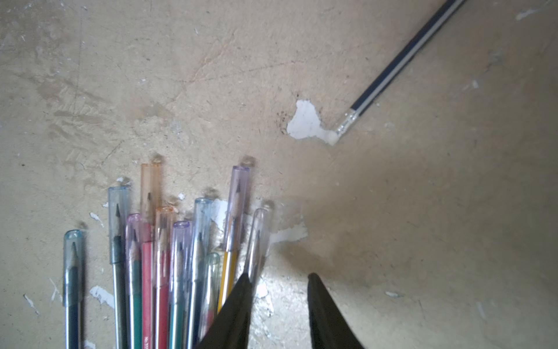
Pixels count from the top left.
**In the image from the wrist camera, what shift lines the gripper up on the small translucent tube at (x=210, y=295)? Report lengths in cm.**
4.2 cm left, then 2.7 cm down

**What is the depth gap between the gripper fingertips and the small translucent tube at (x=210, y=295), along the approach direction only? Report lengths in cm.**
1.3 cm

